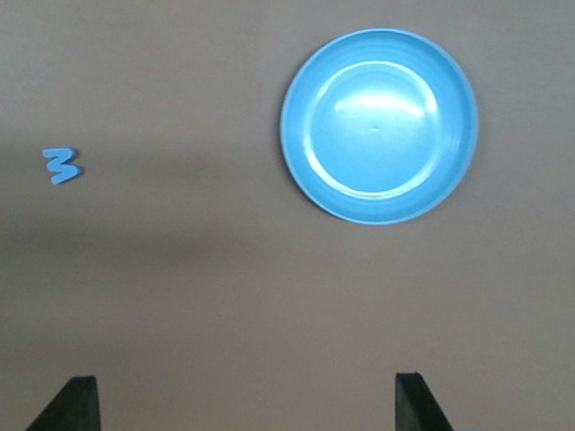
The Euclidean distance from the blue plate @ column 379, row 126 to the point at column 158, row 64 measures 241 millimetres.
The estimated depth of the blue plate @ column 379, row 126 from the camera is 527 millimetres.
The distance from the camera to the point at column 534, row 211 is 549 millimetres.
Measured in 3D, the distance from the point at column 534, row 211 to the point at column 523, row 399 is 221 millimetres.
